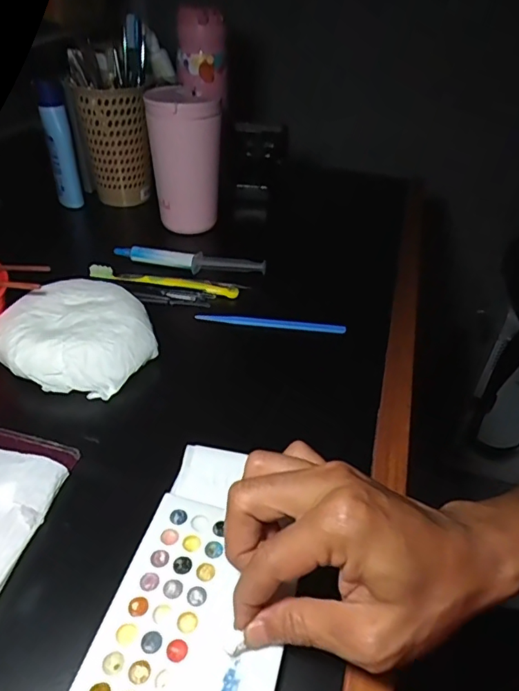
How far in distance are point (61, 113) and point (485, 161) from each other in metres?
0.702

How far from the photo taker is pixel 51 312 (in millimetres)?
429

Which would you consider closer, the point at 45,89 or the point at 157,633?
the point at 157,633

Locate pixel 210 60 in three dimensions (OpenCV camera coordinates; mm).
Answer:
(-56, -327, 580)

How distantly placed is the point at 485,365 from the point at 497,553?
0.925m

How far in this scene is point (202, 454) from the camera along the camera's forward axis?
0.348 meters

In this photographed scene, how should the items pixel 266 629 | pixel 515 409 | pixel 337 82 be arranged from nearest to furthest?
pixel 266 629 → pixel 337 82 → pixel 515 409

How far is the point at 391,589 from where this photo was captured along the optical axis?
0.221m

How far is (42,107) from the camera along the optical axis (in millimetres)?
591

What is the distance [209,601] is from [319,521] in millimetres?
91

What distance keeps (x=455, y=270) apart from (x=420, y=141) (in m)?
0.295

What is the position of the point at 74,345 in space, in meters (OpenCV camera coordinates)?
(-0.143, 0.000, 0.392)

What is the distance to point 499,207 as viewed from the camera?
1040mm

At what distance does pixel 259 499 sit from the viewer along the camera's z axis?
0.823ft

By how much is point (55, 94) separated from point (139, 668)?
0.589 m

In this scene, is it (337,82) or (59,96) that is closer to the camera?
(59,96)

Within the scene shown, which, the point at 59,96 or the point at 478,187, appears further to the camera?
the point at 478,187

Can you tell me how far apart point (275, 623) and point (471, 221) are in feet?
3.564

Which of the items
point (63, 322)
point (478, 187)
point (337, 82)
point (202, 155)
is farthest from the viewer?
point (478, 187)

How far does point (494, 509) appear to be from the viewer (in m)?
0.275

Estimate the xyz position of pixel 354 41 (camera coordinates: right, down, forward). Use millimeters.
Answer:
(107, -343, 571)

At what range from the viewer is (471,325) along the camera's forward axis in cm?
107.8

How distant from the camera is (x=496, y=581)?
24.2 cm
